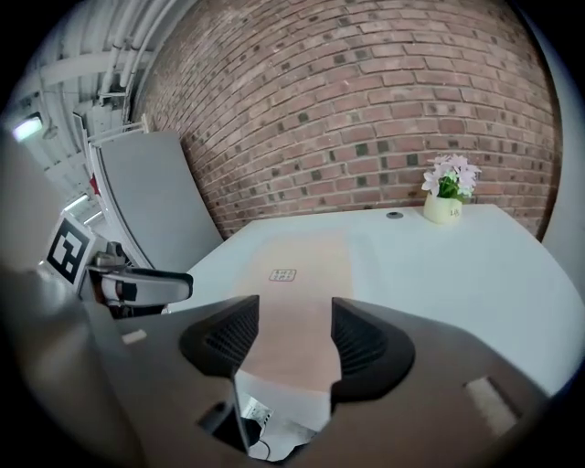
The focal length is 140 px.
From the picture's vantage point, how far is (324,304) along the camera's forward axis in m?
0.170

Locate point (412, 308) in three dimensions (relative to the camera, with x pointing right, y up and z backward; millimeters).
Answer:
(191, -125, -165)

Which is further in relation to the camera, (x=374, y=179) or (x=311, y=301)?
(x=374, y=179)

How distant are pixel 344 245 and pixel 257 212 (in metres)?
0.611

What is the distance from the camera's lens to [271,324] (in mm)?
165

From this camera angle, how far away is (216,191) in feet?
2.702

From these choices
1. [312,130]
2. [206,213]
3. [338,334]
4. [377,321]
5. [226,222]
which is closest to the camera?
[377,321]

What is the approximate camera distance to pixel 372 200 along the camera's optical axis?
496 millimetres

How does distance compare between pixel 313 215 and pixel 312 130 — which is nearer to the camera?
pixel 312 130

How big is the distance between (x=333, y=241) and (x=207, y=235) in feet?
2.914

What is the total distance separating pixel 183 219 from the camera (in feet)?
2.317

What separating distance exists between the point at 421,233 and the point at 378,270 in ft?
0.608

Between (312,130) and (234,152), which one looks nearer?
(312,130)

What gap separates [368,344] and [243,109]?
31.14 inches

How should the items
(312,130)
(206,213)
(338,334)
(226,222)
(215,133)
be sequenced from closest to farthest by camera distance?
(338,334)
(312,130)
(215,133)
(206,213)
(226,222)

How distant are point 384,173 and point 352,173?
0.388 ft

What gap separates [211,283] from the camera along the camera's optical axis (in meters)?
0.377

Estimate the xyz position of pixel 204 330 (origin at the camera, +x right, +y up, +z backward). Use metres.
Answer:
(-0.037, -0.041, -0.043)

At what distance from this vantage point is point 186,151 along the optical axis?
74.6 centimetres

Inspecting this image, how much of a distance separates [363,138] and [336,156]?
116 millimetres

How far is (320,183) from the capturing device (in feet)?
1.798

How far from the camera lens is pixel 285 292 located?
0.684 ft

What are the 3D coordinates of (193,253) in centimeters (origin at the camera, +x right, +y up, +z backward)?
(-64.9, -14.2, -75.7)
